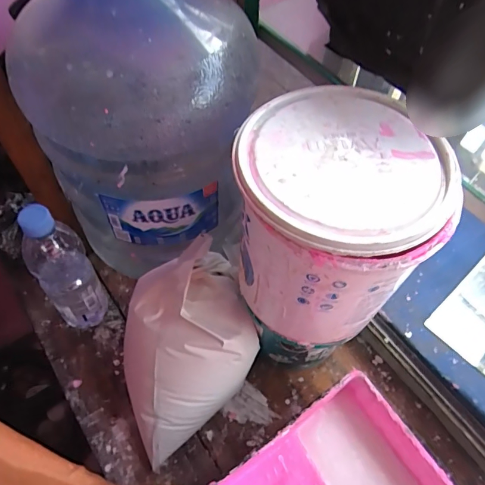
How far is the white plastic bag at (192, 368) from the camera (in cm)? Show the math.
Edge pixels: (208, 235), (154, 471)
Actual span ≈ 30.8 cm
Span in pixels = √((208 - 154)² + (471 - 235)²) = 242 px
Focal length ≈ 400 px
Distance = focal length · actual span / span in pixels = 400 · 30.8 / 242 = 50.9 cm
